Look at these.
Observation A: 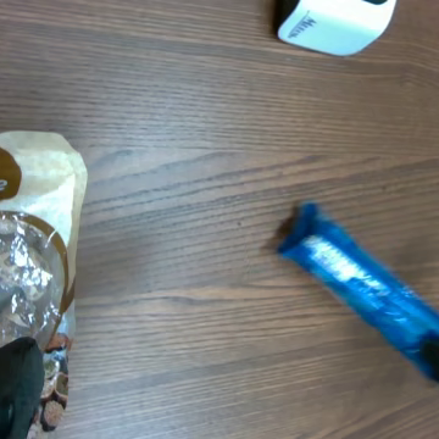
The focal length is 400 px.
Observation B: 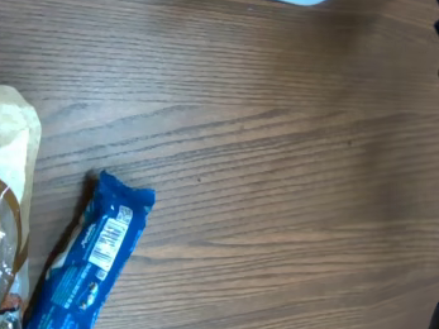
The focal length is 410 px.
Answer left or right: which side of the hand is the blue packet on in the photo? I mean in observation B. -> left
